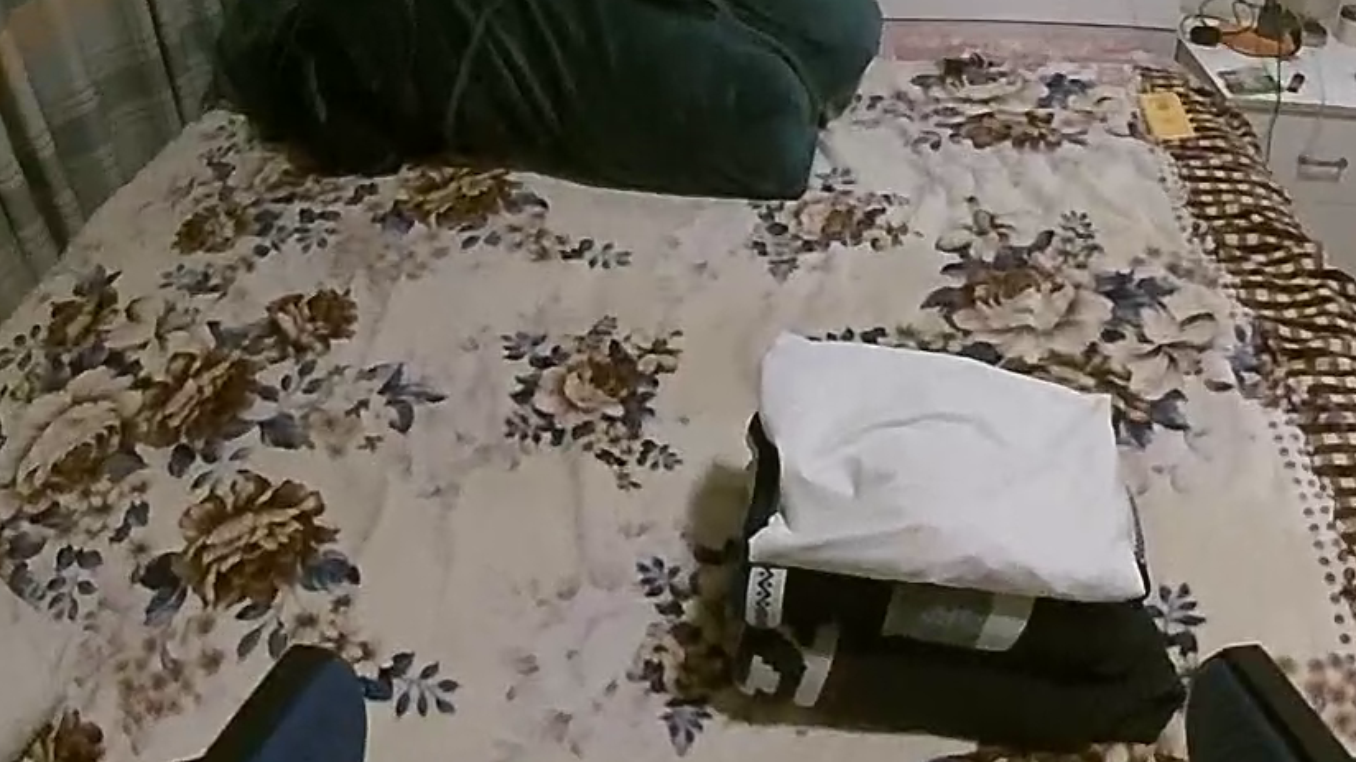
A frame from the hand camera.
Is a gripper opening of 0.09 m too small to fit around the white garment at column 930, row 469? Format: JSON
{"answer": true}
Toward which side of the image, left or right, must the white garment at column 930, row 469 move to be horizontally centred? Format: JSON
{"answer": "left"}
